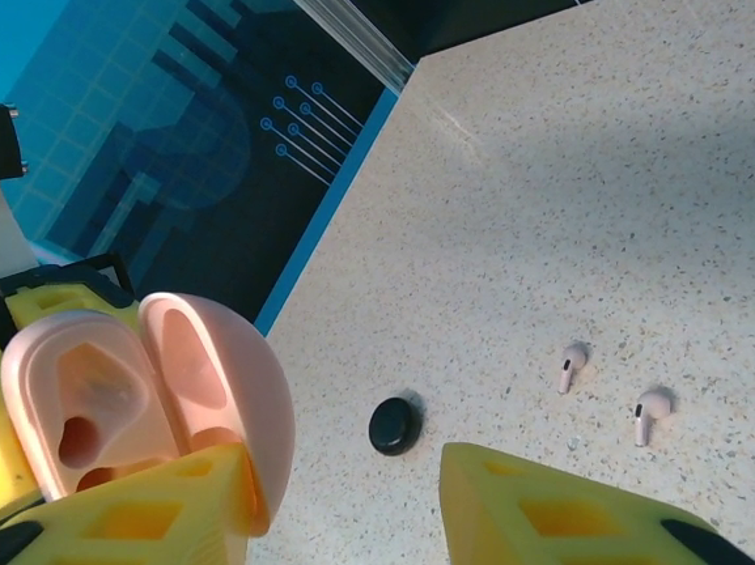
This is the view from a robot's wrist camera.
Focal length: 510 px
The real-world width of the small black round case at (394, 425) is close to 4.9 centimeters.
